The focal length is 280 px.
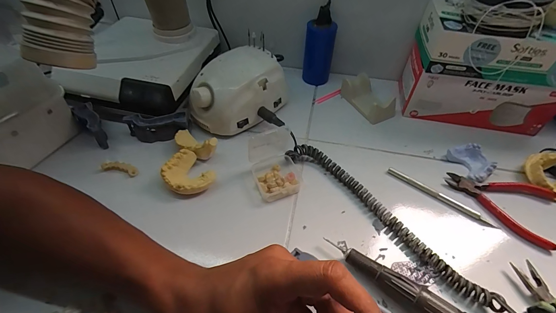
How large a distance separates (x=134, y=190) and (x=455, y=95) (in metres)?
0.46

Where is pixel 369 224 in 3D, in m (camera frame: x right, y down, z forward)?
(0.109, 0.080, 0.337)

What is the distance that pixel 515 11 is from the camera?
0.32 meters

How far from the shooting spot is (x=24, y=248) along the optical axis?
10.03 inches

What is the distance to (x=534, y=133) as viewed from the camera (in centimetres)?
42.8

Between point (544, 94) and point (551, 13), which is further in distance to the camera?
point (544, 94)

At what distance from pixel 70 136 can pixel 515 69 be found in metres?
0.60

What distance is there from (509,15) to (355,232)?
305 millimetres

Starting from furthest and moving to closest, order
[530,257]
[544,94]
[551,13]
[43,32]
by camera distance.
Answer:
[544,94] > [551,13] > [530,257] > [43,32]

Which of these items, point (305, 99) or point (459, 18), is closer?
point (459, 18)

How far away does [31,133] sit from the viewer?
0.35 m

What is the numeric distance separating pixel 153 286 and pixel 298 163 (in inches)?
9.10

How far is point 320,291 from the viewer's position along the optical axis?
0.614 ft

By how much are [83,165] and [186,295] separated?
0.857 feet

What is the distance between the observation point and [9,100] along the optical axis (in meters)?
0.33

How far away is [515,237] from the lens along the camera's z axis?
32.4cm

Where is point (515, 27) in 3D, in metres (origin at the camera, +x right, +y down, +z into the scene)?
(0.279, -0.151, 0.333)

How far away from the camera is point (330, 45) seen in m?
0.47

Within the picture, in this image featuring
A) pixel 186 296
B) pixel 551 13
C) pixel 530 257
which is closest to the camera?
pixel 186 296

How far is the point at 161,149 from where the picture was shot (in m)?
0.41

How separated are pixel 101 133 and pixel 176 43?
17.3 centimetres

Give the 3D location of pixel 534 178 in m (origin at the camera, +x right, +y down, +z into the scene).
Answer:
(0.327, 0.028, 0.362)

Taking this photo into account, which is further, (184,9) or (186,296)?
(184,9)
